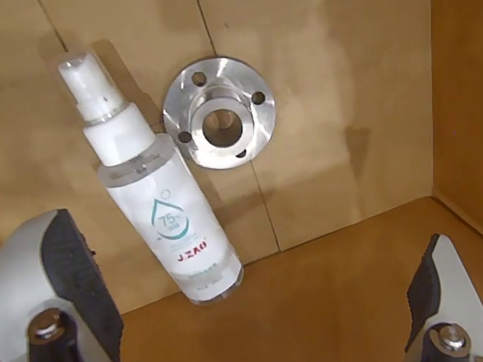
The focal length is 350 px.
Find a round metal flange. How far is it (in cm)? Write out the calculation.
Pixel: (220, 109)
Edge pixels: (186, 66), (253, 158)
Apparent size = sqrt((253 - 186)^2 + (158 - 66)^2) = 114 px
Physical size: about 5.6 cm
Distance from the camera = focal length * physical size / apparent size = 350 * 5.6 / 114 = 17.2 cm
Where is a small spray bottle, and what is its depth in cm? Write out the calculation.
Pixel: (145, 176)
Edge pixels: (71, 55), (221, 297)
Apparent size = sqrt((221 - 71)^2 + (297 - 55)^2) = 285 px
Physical size: about 14.1 cm
Distance from the camera = focal length * physical size / apparent size = 350 * 14.1 / 285 = 17.3 cm
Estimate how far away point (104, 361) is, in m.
0.085
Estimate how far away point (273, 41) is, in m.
0.166
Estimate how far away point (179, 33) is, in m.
0.156
